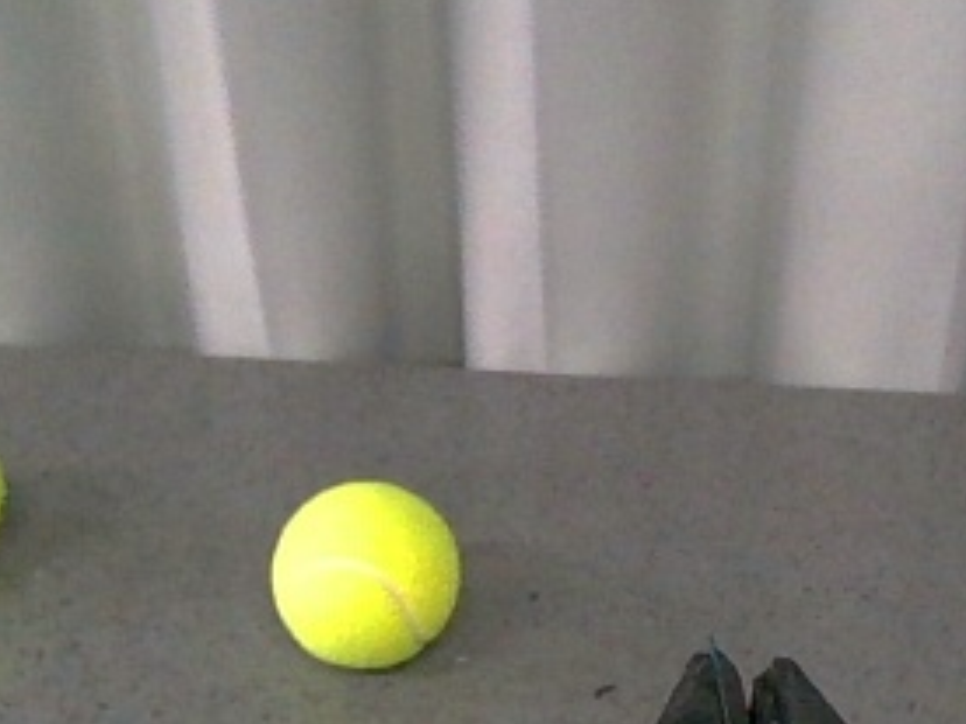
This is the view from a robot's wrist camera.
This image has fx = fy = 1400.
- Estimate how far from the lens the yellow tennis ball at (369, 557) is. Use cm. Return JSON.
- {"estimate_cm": 48.6}
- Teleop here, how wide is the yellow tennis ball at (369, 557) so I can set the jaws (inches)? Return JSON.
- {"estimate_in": 2.6}
